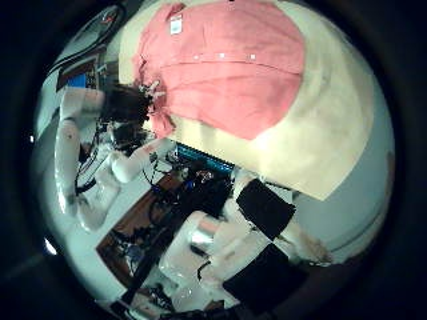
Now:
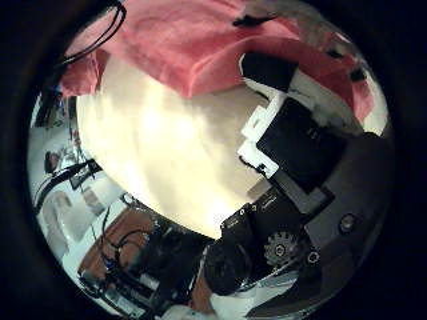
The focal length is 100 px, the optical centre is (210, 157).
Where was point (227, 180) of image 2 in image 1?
[232, 115]
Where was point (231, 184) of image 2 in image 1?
[233, 117]
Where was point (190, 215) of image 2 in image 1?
[217, 141]
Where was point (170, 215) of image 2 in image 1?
[206, 147]
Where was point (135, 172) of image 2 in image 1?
[190, 123]
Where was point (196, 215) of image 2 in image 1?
[220, 140]
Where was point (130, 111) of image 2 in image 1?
[192, 94]
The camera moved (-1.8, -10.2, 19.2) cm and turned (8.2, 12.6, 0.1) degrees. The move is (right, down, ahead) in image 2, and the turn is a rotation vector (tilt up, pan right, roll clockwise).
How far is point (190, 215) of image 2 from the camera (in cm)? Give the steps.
In image 1: (217, 141)
Lens distortion: too large to triangulate
Estimated depth ≈ 15.1 cm
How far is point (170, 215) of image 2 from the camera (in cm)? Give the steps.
In image 1: (206, 147)
Lens distortion: too large to triangulate
Estimated depth ≈ 17.7 cm
